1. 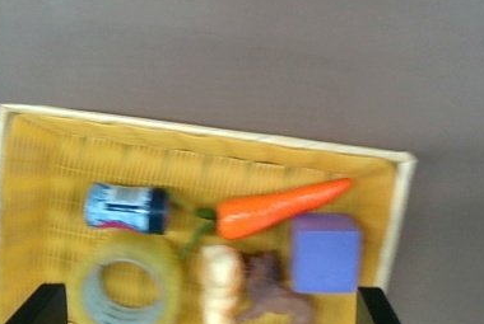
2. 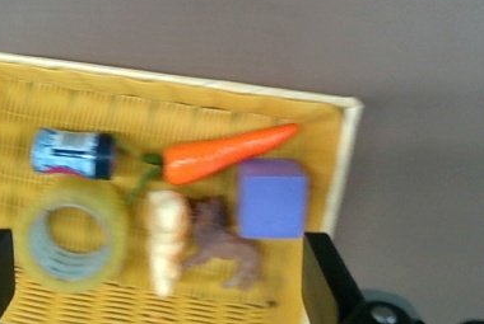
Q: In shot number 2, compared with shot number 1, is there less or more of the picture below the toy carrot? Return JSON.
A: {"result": "more"}
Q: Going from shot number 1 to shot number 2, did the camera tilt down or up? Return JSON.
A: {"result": "down"}
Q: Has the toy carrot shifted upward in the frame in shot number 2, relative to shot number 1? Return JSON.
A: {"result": "yes"}
